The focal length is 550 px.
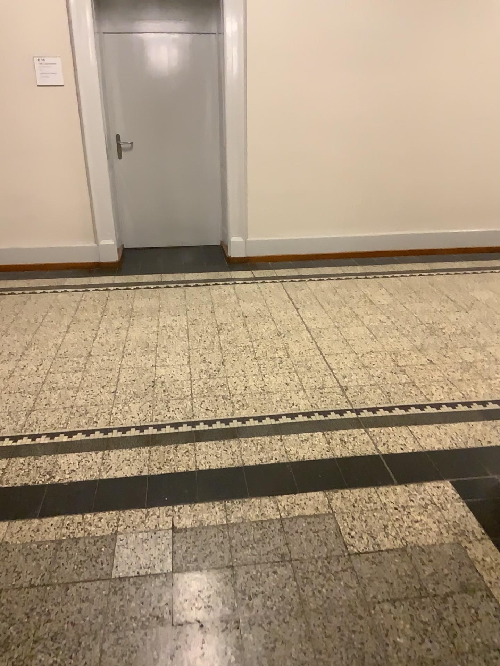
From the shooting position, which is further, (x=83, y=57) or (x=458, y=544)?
(x=83, y=57)

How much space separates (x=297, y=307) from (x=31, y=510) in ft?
8.03

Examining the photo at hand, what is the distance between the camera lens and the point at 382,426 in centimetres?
264

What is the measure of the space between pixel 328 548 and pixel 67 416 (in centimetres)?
146

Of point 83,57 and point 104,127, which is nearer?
point 83,57

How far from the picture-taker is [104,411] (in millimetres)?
2781

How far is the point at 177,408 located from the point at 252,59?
3.24m

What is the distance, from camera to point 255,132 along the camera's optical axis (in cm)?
483

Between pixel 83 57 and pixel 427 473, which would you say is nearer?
pixel 427 473

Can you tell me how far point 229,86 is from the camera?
4695 millimetres

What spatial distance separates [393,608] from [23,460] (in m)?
1.61

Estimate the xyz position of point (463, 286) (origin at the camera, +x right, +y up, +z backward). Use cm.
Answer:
(175, 32, -453)

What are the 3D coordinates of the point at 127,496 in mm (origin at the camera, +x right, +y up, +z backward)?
(-479, -677, -2189)

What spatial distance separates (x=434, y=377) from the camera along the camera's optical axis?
3.08m

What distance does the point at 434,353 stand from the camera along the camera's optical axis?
334cm

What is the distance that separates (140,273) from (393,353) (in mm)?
2451

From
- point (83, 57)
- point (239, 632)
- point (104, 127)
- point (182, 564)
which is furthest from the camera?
point (104, 127)

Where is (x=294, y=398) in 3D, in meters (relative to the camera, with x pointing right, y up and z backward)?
(0.24, -0.38, -2.89)

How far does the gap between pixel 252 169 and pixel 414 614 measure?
396 centimetres

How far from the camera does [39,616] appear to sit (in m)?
1.68

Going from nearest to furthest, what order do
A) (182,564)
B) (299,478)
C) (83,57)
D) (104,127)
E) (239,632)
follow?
(239,632)
(182,564)
(299,478)
(83,57)
(104,127)

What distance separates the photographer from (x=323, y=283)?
461 cm

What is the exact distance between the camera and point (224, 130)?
4.84m
